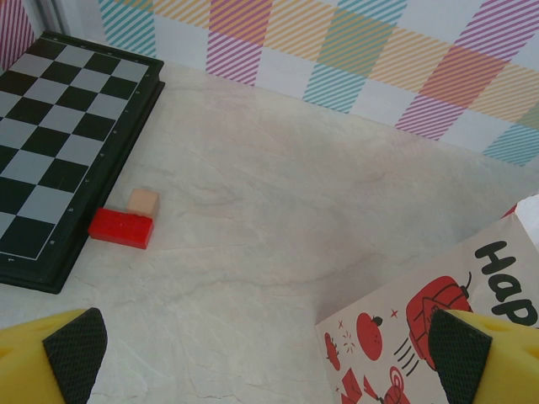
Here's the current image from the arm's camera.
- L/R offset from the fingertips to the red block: left: 6.3 in
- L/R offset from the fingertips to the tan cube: left: 5.5 in
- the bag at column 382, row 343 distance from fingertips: 7.9 in
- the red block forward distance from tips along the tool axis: 10.0 in
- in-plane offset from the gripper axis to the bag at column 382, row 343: right: 3.6 in, down: 5.4 in
